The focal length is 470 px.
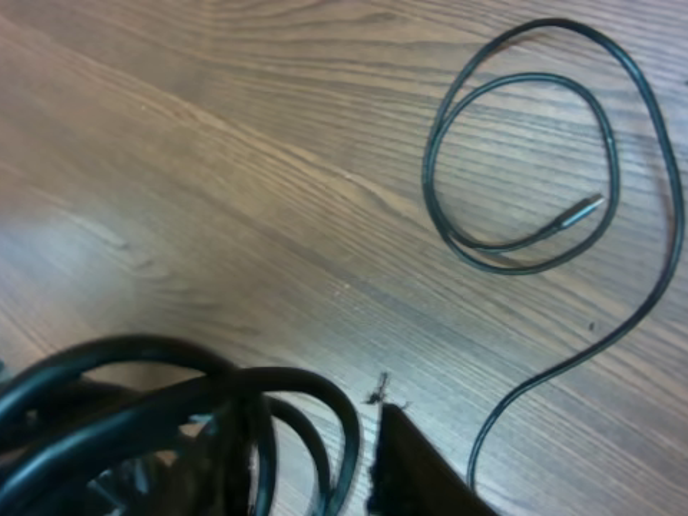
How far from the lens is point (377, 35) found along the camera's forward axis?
346mm

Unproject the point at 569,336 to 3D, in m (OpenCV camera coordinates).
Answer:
(0.150, 0.052, 0.317)

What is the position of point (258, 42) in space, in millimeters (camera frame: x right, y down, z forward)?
(-72, -183, 388)

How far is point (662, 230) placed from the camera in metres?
0.289

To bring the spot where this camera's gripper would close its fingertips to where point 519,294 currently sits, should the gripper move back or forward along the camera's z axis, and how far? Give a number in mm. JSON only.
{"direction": "forward", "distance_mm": 232}

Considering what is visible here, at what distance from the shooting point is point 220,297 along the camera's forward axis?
43.7cm

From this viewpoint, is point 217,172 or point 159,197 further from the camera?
point 159,197

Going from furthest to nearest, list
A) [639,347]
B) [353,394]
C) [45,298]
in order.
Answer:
[45,298], [353,394], [639,347]

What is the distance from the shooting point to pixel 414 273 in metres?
0.356

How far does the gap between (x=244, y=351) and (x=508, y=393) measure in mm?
231

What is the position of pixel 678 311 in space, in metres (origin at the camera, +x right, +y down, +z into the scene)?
(0.203, 0.033, 0.291)

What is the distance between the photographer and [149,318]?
0.480 meters

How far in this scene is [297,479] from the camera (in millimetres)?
425

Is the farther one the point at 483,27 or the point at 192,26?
the point at 192,26

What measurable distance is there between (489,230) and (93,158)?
16.29 inches

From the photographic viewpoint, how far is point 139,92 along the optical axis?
0.450 metres

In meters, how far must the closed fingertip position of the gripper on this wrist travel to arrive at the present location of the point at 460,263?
0.264

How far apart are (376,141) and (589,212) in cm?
15.5

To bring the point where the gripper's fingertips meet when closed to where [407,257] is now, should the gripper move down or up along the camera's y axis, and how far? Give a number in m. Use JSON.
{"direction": "up", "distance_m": 0.035}

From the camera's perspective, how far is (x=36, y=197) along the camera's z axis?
0.537 metres

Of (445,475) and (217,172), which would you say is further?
(217,172)

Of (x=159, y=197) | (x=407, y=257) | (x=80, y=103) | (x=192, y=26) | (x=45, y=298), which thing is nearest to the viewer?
(x=407, y=257)

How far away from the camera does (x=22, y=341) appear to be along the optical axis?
1.913 ft

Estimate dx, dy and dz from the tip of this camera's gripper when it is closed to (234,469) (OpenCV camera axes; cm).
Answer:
(-1.3, 0.0, -2.1)

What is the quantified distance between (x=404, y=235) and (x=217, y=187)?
183 mm

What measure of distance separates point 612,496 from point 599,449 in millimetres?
33

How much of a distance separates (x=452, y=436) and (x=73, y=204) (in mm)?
461
